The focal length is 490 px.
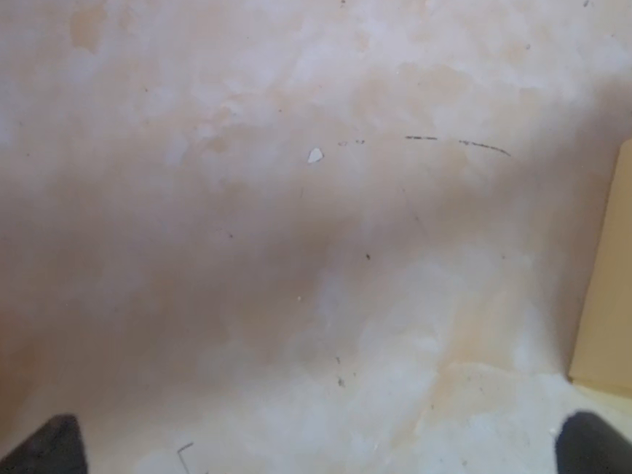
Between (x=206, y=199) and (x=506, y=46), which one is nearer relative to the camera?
(x=206, y=199)

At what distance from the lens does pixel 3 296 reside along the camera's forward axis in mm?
188

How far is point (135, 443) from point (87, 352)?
3.5 cm

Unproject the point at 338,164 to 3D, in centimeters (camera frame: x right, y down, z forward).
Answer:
(1.0, -2.9, 20.6)

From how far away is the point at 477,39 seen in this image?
0.723 ft

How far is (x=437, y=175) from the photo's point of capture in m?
0.21

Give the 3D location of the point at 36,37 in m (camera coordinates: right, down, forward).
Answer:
(-0.119, -0.080, 0.201)

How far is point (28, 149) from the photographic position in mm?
195

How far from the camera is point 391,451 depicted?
0.636 ft

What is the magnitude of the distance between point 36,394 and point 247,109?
12.5 cm

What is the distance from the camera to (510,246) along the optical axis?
20.9cm

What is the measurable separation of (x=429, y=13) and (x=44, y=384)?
21.2 centimetres

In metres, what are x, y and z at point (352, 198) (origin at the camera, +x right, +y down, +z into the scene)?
(0.015, -0.016, 0.205)

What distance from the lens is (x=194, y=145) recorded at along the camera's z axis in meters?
0.20

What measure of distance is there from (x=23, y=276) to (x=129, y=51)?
0.307 feet

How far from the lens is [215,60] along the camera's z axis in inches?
8.15

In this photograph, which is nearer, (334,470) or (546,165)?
(334,470)

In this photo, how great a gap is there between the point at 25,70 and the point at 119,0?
4.7cm

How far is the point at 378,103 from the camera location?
0.21 meters

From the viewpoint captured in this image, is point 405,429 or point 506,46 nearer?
point 405,429

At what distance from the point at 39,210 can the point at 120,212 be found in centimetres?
3.0
